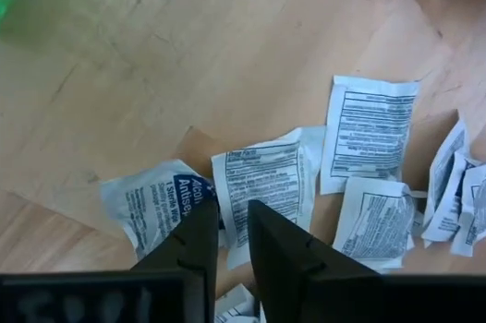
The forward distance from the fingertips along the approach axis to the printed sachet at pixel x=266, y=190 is 11 mm.
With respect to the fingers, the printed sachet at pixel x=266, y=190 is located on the right.
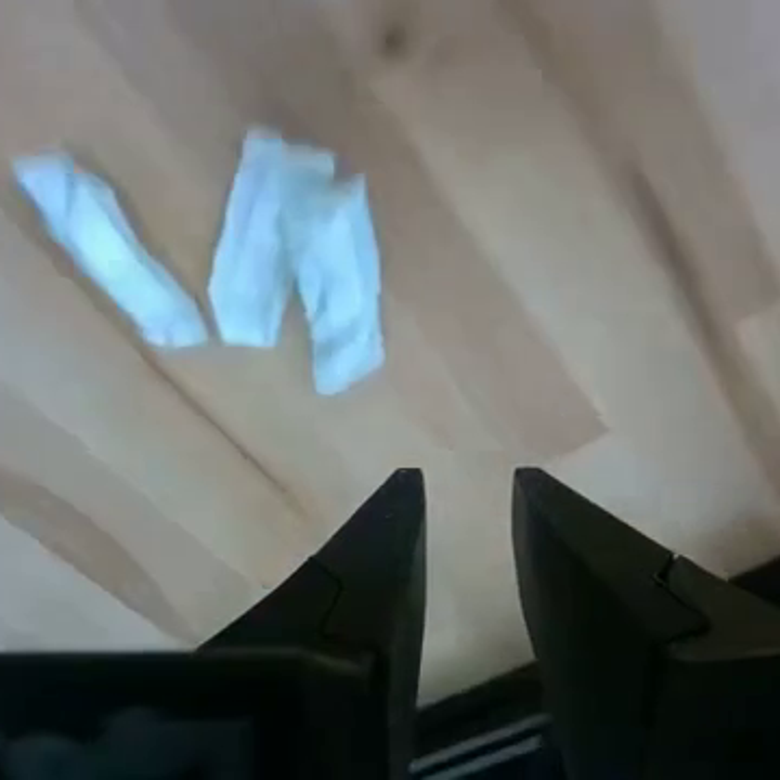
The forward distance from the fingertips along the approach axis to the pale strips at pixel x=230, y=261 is 82 mm.
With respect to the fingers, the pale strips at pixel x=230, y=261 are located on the left.
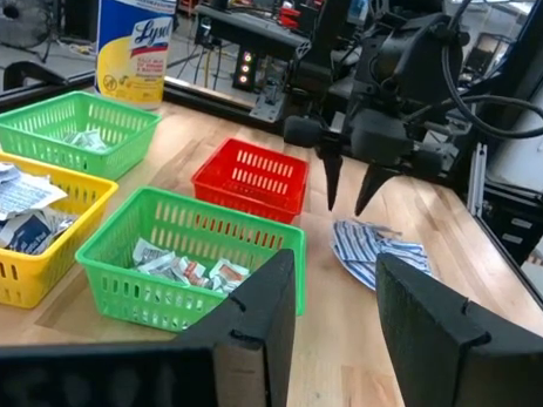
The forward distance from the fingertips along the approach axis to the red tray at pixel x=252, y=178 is 398 mm.
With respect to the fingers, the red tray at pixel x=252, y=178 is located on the left.
